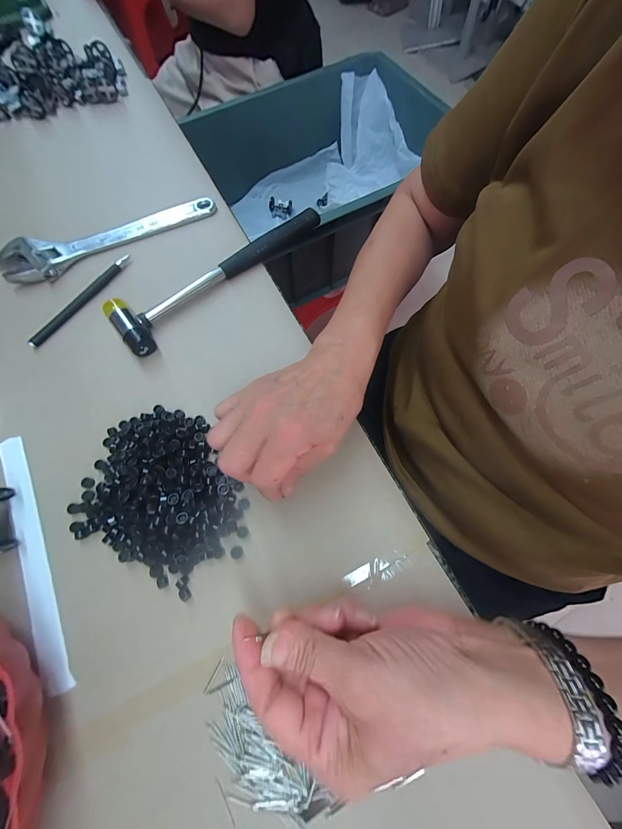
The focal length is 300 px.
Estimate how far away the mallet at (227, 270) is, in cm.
32.2
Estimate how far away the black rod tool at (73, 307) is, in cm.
31.8
